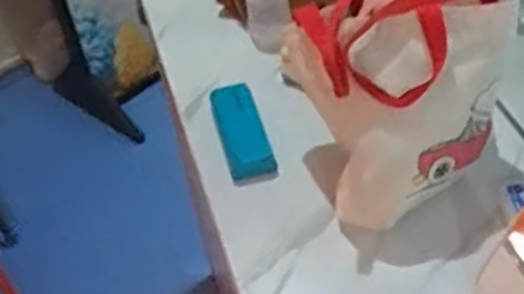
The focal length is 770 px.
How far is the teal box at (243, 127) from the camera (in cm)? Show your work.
Opposite edges: (226, 85), (257, 181)
True size ≈ 13.4 cm
Apparent size = √((257 - 226)² + (181 - 85)²) = 101 px
Distance from the camera = focal length · true size / apparent size = 770 · 13.4 / 101 = 102.2 cm
